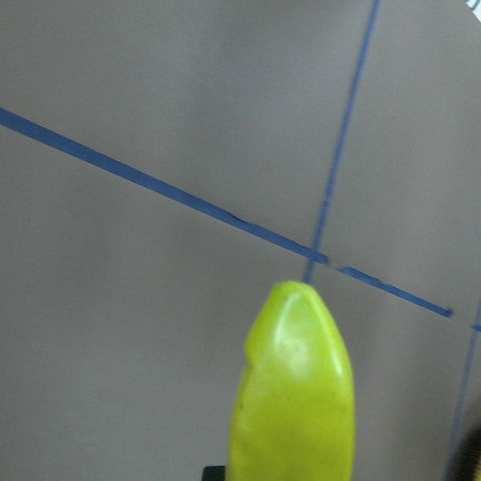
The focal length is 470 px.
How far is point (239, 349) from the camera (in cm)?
42.9
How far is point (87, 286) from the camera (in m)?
0.335
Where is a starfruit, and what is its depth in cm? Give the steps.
Position in the image: (294, 416)
Edges: (241, 381), (352, 381)
Size in pixels = 352 - 241 = 111 px
Physical size ~ 3.5 cm
Distance = focal length * physical size / size in pixels = 470 * 3.5 / 111 = 14.8 cm
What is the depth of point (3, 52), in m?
0.287
